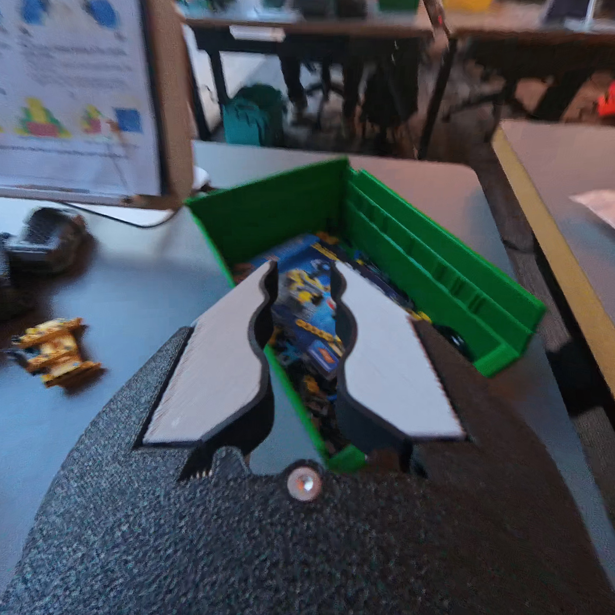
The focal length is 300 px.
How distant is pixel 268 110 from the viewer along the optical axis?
1.735 meters

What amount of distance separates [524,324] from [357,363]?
239 mm

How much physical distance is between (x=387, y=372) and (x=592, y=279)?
321 millimetres

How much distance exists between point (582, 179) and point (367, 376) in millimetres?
498

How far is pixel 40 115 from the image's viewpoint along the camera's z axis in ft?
1.114

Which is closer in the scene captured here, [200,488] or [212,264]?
[200,488]

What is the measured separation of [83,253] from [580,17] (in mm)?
1965

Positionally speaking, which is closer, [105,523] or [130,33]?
[105,523]

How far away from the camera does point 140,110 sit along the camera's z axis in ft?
1.085

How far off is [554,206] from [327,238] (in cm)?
27.6

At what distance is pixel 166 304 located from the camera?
0.358 meters

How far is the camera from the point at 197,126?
186.5cm

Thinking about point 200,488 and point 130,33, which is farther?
point 130,33

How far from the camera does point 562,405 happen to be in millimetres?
292

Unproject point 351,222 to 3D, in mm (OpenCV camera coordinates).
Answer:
(61, -120, 408)

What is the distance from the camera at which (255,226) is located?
372mm

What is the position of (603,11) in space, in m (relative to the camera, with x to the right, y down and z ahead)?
(1.209, -1.212, 1.158)

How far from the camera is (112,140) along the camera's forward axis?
1.133 ft

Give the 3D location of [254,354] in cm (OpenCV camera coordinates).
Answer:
(-1.5, 1.3, 8.4)

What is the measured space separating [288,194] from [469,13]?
5.434 ft

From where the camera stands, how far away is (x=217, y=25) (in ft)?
4.021
